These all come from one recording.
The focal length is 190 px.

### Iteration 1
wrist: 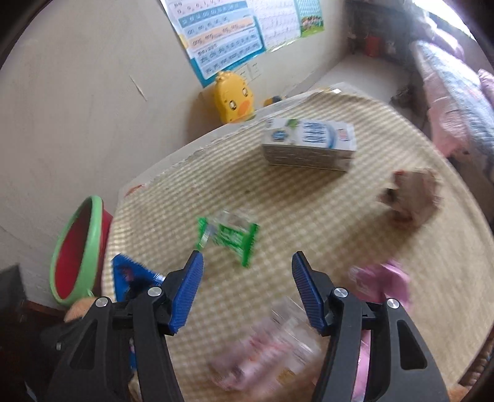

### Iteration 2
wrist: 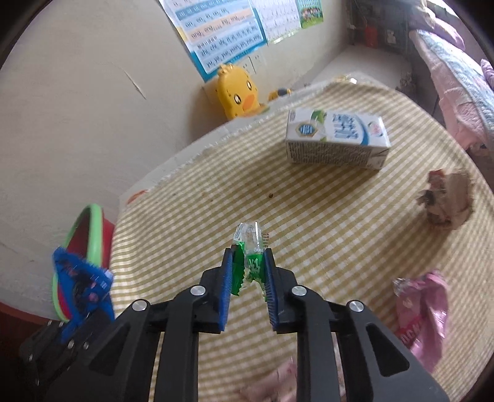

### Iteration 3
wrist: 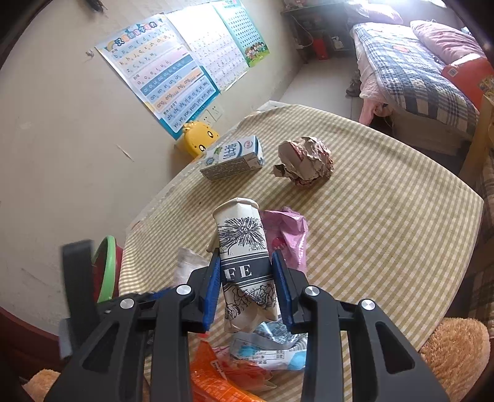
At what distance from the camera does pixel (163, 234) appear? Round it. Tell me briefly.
In this image, the depth of pixel (163, 234) is roughly 35cm.
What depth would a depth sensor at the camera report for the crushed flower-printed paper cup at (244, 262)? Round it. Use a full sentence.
The depth of the crushed flower-printed paper cup at (244, 262) is 11cm.
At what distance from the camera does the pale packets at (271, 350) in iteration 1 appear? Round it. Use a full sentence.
The camera sees the pale packets at (271, 350) in iteration 1 at a depth of 12cm.
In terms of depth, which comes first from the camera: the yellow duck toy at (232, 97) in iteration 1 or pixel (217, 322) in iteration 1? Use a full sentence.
Of the yellow duck toy at (232, 97) in iteration 1 and pixel (217, 322) in iteration 1, the camera is closer to pixel (217, 322) in iteration 1.
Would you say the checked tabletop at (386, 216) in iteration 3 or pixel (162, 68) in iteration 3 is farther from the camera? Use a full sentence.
Checking the checked tabletop at (386, 216) in iteration 3 against pixel (162, 68) in iteration 3, the farther from the camera turns out to be pixel (162, 68) in iteration 3.
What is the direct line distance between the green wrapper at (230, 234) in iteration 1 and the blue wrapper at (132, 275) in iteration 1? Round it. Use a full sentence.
The blue wrapper at (132, 275) in iteration 1 lies at a distance from the green wrapper at (230, 234) in iteration 1 of about 10cm.
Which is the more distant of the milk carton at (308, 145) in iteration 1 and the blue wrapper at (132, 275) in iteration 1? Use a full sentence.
Between the blue wrapper at (132, 275) in iteration 1 and the milk carton at (308, 145) in iteration 1, the one that lies farther from the camera is the milk carton.
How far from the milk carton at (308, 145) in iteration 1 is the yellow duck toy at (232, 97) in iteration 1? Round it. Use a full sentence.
From the yellow duck toy at (232, 97) in iteration 1 to the milk carton at (308, 145) in iteration 1 it is 51cm.
